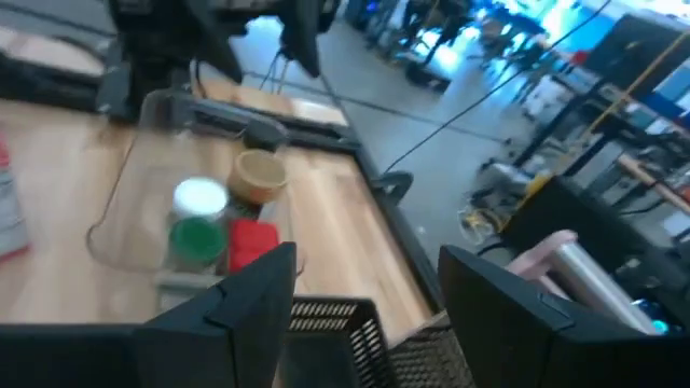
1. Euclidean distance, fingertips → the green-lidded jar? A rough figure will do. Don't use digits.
eight inches
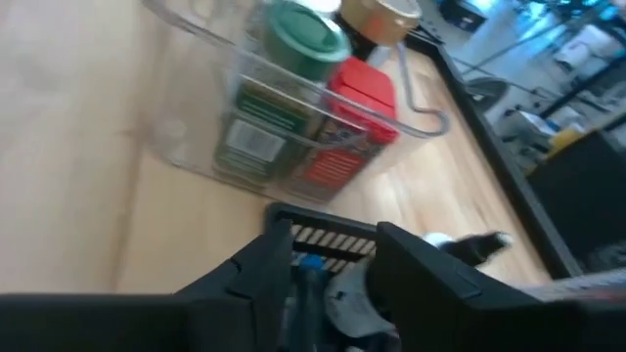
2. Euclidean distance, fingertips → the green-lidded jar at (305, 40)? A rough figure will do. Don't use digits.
four inches
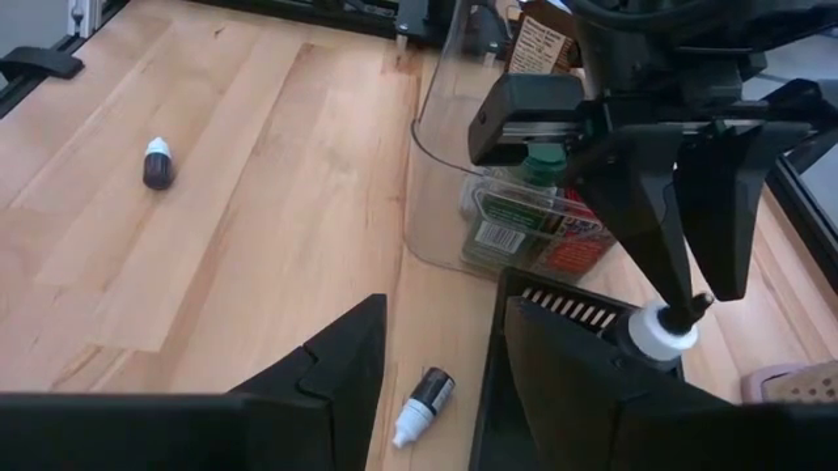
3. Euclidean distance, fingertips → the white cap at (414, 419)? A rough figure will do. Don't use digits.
six inches
